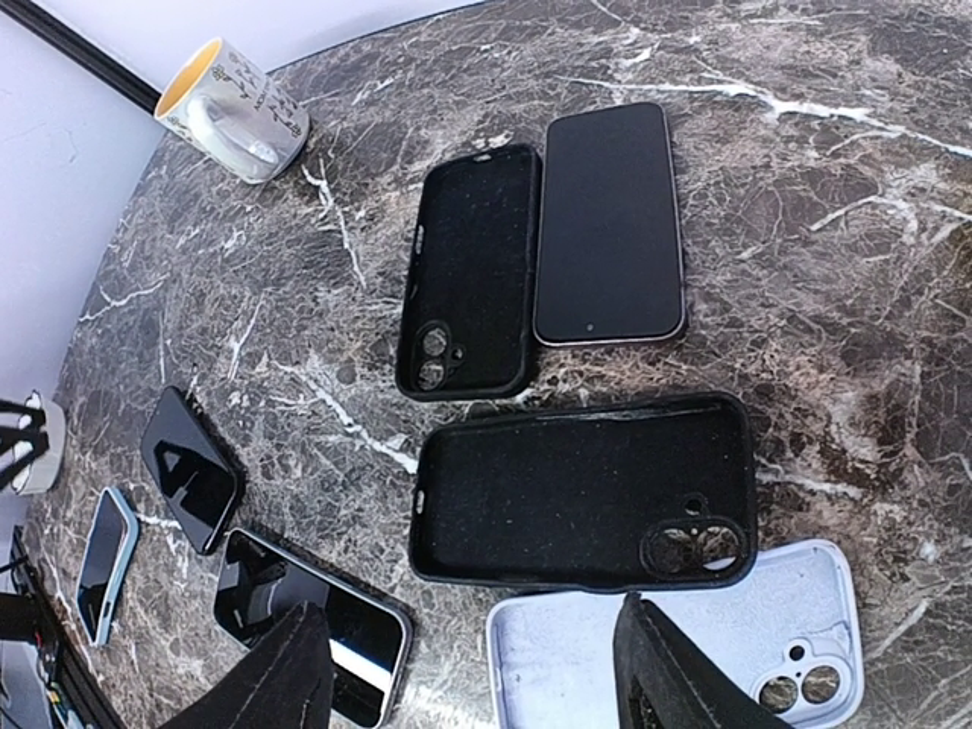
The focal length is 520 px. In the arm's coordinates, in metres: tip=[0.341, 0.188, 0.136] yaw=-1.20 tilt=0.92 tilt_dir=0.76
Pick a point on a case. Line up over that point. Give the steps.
Case: pixel (609, 500)
Spot straight below the gripper: (596, 594)
Gap right in the picture ≈ 0.005 m
Gap up in the picture ≈ 0.037 m
Picture right, in the arm's axes = (cos(yaw), sin(yaw)) = (cos(-1.20), sin(-1.20)) = (0.362, -0.932)
Picture up, in the arm's axes = (-sin(yaw), cos(yaw)) = (0.932, 0.362)
Move = gap right × picture right + gap up × picture up = 0.005 × (0.362, -0.932) + 0.037 × (0.932, 0.362) = (0.036, 0.009) m
Target = tip + move = (0.341, 0.188) + (0.036, 0.009) = (0.377, 0.197) m
Length of the move = √(0.036² + 0.009²) = 0.037 m
Lined up to begin with (within 0.02 m)? 0.037 ≥ 0.02, so no
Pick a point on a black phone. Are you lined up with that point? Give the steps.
Black phone: pixel (198, 479)
Spot straight below the gripper: (596, 594)
Gap right in the picture ≈ -0.285 m
Gap up in the picture ≈ 0.061 m
Picture right, in the arm's axes = (cos(yaw), sin(yaw)) = (cos(-1.20), sin(-1.20)) = (0.362, -0.932)
Picture up, in the arm's axes = (-sin(yaw), cos(yaw)) = (0.932, 0.362)
Move = gap right × picture right + gap up × picture up = -0.285 × (0.362, -0.932) + 0.061 × (0.932, 0.362) = (-0.046, 0.288) m
Target = tip + move = (0.341, 0.188) + (-0.046, 0.288) = (0.295, 0.476) m
Length of the move = √((-0.046)² + 0.288²) = 0.292 m
Lined up (within 0.02 m)? 0.292 ≥ 0.02, so no
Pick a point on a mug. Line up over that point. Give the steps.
Mug: pixel (220, 102)
Spot straight below the gripper: (596, 594)
Gap right in the picture ≈ -0.232 m
Gap up in the picture ≈ 0.327 m
Picture right, in the arm's axes = (cos(yaw), sin(yaw)) = (cos(-1.20), sin(-1.20)) = (0.362, -0.932)
Picture up, in the arm's axes = (-sin(yaw), cos(yaw)) = (0.932, 0.362)
Move = gap right × picture right + gap up × picture up = -0.232 × (0.362, -0.932) + 0.327 × (0.932, 0.362) = (0.221, 0.335) m
Target = tip + move = (0.341, 0.188) + (0.221, 0.335) = (0.562, 0.523) m
Length of the move = √(0.221² + 0.335²) = 0.401 m
Lined up to begin with (within 0.02 m)? 0.401 ≥ 0.02, so no
